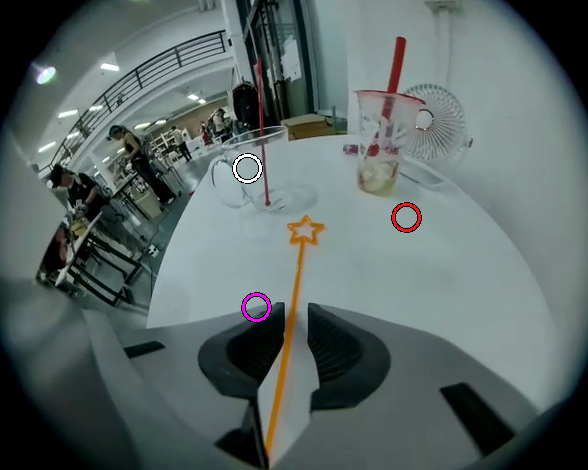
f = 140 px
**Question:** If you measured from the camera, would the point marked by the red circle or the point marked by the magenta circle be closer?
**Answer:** the point marked by the magenta circle

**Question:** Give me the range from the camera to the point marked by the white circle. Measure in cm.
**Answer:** 14.7 cm

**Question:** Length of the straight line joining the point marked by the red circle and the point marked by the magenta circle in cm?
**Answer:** 21.3 cm

